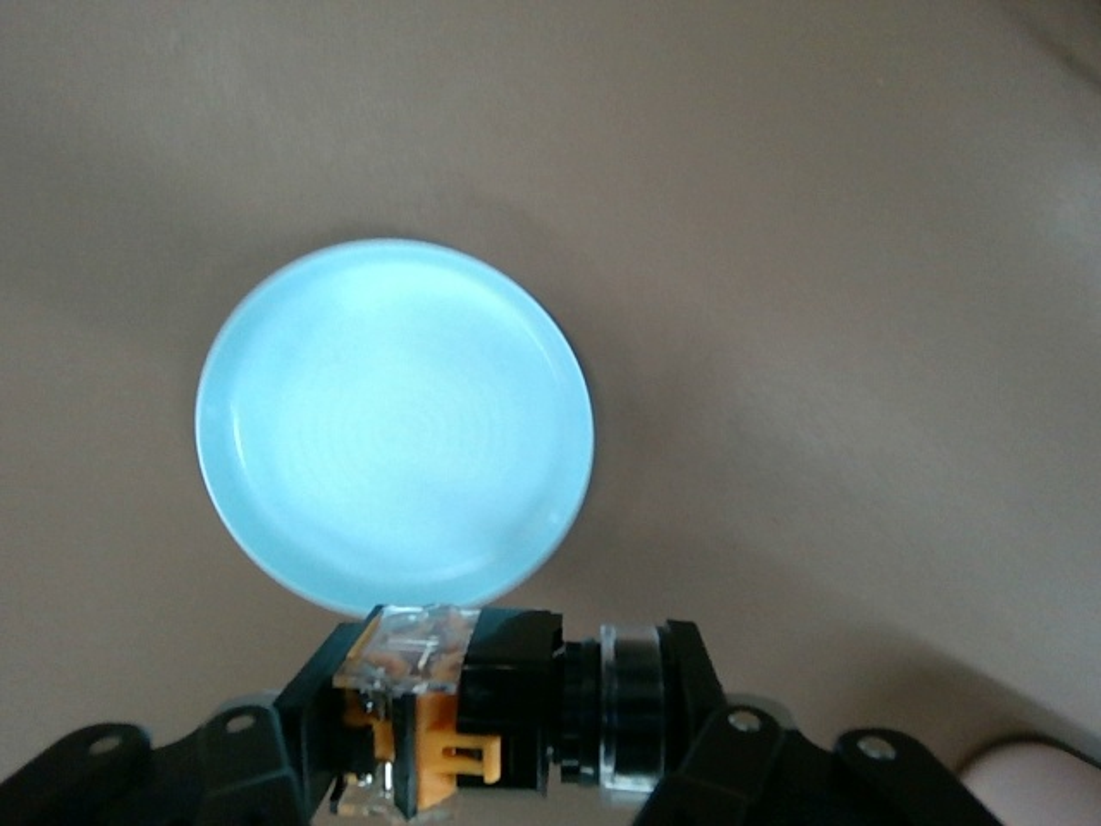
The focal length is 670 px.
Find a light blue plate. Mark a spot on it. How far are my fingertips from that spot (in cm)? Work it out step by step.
Where the fingertips would meet: at (514, 672), depth ≈ 16.4 cm
Light blue plate: at (396, 413), depth ≈ 32.3 cm
Ahead = object depth - fingertip depth = 32.3 - 16.4 = 15.9 cm
Right of the fingertips ≈ -6.7 cm
Down from the fingertips ≈ -6.5 cm
Total distance = √(ahead² + right² + down²) = √(15.9² + (-6.7)² + (-6.5)²) = 18.4 cm
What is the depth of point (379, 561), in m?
0.34
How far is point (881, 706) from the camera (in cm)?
40.4
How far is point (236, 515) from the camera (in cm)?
31.9
